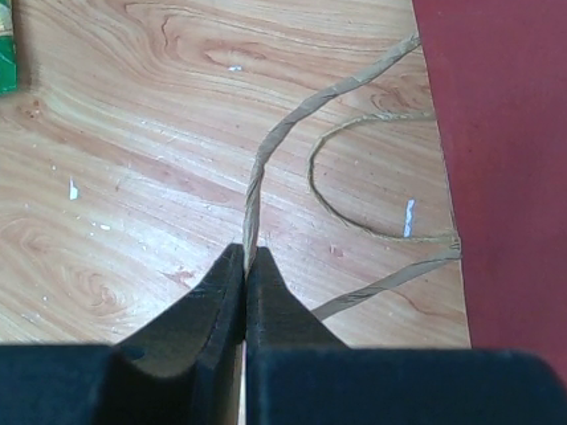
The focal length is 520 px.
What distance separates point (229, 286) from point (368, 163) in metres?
0.225

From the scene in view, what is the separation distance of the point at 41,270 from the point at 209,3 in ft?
0.796

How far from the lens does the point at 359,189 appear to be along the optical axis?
320 mm

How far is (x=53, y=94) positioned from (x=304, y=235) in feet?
0.785

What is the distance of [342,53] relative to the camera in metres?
0.327

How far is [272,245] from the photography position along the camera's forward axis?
33.8 centimetres

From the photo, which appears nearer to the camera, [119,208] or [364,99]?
[364,99]

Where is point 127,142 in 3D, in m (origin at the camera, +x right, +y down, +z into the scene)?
(-0.116, -0.053, 0.380)

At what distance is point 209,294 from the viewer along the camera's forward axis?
10.3 centimetres

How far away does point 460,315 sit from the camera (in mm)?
296

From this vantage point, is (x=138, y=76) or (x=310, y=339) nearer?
(x=310, y=339)

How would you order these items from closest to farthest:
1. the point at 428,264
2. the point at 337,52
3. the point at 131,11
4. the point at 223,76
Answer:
the point at 428,264
the point at 337,52
the point at 223,76
the point at 131,11

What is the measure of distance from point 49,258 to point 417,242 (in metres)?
0.279

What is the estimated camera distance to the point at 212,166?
1.166 ft

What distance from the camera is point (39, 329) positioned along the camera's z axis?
1.309 feet

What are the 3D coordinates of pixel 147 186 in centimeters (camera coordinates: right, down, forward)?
(-9.9, -1.9, 37.2)

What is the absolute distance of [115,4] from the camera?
38.9cm

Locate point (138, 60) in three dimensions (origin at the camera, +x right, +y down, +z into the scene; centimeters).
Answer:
(-10.9, -11.5, 38.0)

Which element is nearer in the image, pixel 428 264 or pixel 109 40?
pixel 428 264

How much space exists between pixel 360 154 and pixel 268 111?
0.070 m

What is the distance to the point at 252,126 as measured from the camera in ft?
1.136

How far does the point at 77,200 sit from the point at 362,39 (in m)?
0.243

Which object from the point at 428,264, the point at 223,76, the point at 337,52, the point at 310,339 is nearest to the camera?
the point at 310,339
